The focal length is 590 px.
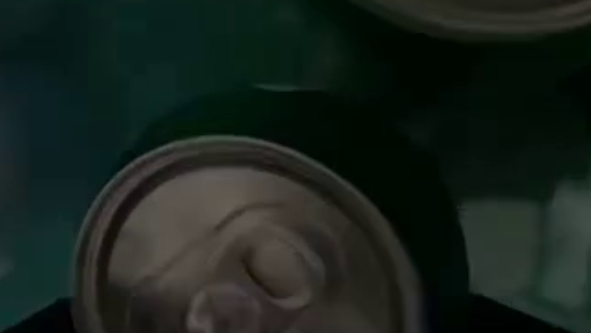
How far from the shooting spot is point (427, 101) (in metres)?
0.197

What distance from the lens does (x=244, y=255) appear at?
0.094m

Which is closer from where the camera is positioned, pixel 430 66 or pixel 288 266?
pixel 288 266

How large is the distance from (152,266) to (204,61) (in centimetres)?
12.5

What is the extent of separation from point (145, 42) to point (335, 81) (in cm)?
6.9

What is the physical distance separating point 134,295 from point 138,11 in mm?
140

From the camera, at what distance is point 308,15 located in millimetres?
200

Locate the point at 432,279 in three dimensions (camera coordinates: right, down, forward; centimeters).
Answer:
(2.1, 1.8, 9.5)

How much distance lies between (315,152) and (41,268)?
0.603ft

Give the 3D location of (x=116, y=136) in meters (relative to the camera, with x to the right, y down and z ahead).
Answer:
(-0.067, -0.011, 0.217)

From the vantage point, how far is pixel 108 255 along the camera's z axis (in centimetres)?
9.4

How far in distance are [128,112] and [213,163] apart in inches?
5.24

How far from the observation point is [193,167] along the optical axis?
93 mm

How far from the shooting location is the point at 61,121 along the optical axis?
21.7 centimetres

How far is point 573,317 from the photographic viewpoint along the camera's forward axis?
0.651ft

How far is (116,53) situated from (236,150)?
13.7 centimetres

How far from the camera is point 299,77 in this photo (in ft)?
0.669

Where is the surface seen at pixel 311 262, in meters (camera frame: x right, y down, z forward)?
(0.002, 0.015, 0.094)

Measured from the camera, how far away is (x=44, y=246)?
23.1 cm
